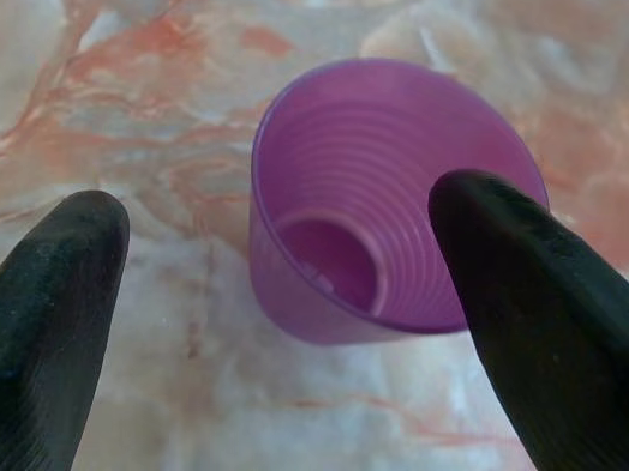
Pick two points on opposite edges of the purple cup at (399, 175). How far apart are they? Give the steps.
Real span ≈ 7.4 cm
Endpoints: (399, 61), (399, 337)
Apparent span = 337 - 61 = 276 px
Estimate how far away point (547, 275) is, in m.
0.067
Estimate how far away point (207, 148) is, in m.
0.218
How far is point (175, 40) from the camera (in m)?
0.246
